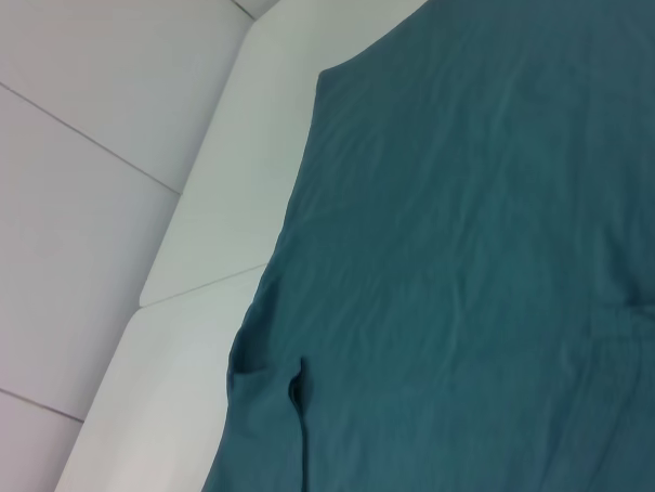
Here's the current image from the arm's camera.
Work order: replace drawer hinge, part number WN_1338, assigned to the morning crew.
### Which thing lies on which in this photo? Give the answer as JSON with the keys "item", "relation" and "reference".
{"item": "teal fabric", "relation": "on", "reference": "white surface"}

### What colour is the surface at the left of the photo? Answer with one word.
White

### Tell me how much more distant the surface at [191, 389] is than the shirt @ [472, 256]. (in centimetres) Number only.
23.5

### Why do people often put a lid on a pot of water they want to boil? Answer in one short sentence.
A lid traps heat, so the water boils sooner.

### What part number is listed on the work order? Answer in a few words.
Part number WN_1338

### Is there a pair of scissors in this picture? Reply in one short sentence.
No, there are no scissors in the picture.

### Which is nearer to the camera, would you say: the surface at [44, 210] or the surface at [339, 186]?
surface at [339, 186]

